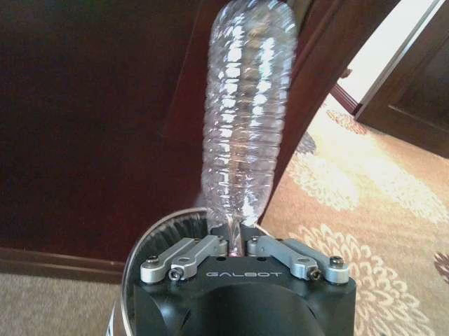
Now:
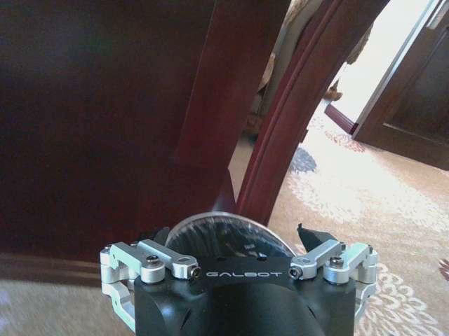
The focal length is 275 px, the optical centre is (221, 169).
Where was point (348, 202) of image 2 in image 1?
[346, 189]
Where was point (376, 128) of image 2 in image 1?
[381, 110]
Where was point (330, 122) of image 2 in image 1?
[332, 100]
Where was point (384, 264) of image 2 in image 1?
[380, 257]
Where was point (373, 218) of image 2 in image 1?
[371, 206]
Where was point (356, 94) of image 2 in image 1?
[363, 73]
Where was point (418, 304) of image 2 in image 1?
[411, 301]
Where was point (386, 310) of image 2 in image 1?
[378, 307]
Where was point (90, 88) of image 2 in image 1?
[66, 47]
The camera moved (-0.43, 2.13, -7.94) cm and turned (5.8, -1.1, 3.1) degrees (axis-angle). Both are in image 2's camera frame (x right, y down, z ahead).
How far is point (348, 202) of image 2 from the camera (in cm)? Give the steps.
In image 1: (346, 189)
Lens distortion: small
Without the rotation = (346, 189) rotated by (-5.8, 1.1, -3.1) degrees = (356, 210)
Parallax in x = 356 − 348 = 8 px, too small to triangulate
Estimated depth ≈ 117.4 cm
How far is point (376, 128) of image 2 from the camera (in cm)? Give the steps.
In image 1: (381, 110)
Lens distortion: small
Without the rotation = (381, 110) rotated by (-5.8, 1.1, -3.1) degrees = (383, 130)
Parallax in x = 383 − 376 = 7 px, too small to triangulate
Estimated depth ≈ 189.2 cm
